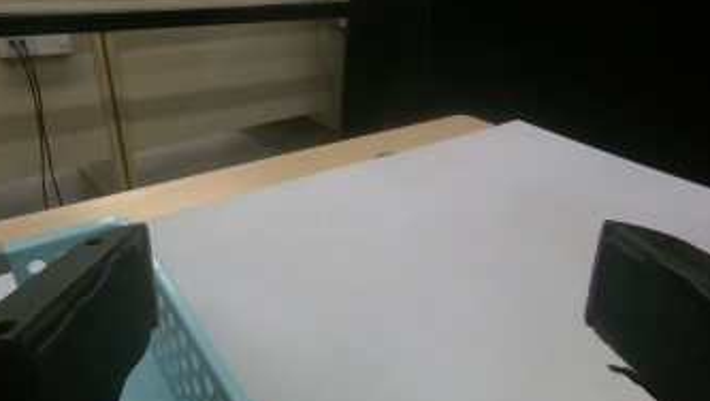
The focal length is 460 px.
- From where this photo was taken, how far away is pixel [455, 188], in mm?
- The picture puts pixel [455, 188] at a depth of 530 mm.
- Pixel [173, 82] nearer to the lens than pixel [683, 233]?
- No.
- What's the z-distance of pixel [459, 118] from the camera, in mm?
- Pixel [459, 118] sits 809 mm from the camera.
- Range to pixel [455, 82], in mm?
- Relative to the camera, pixel [455, 82] sits at a depth of 1436 mm.
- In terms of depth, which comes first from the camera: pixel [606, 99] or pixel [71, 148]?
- Weighing pixel [606, 99] against pixel [71, 148] for camera distance, the nearer is pixel [606, 99].
